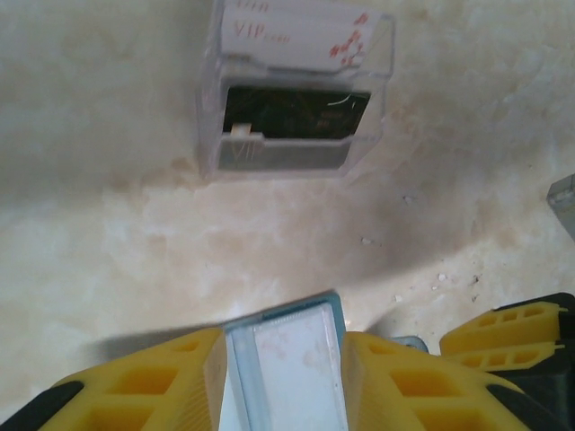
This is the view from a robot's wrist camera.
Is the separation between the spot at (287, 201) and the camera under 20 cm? nope
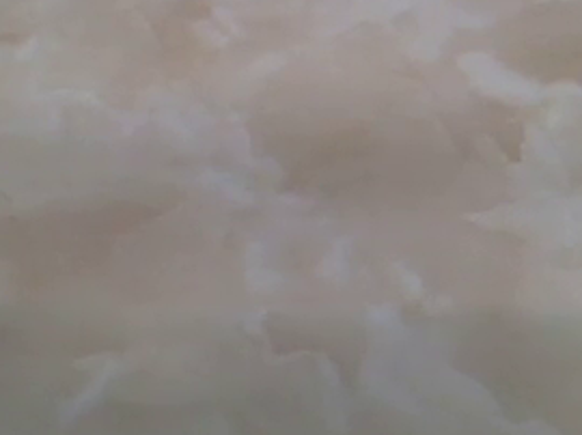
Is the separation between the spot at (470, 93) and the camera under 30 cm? yep
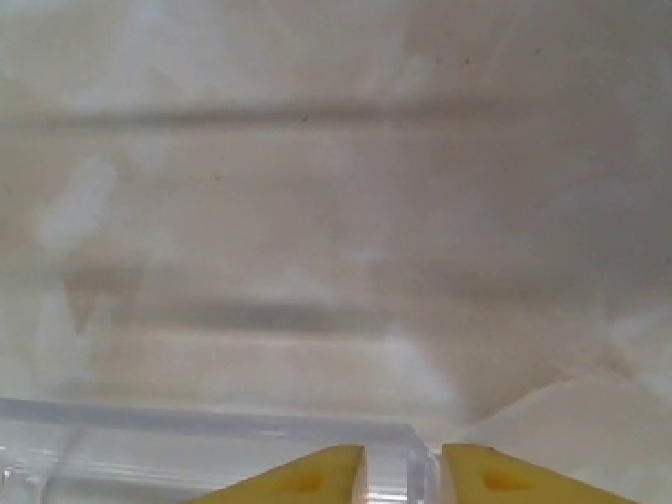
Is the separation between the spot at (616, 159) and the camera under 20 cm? yep
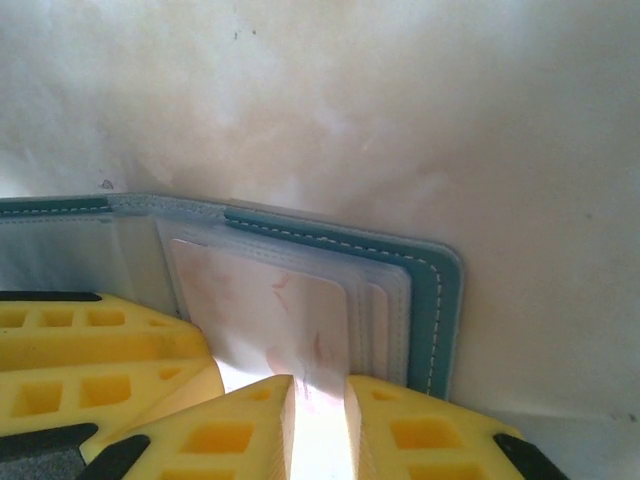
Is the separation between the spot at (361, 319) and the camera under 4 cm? nope
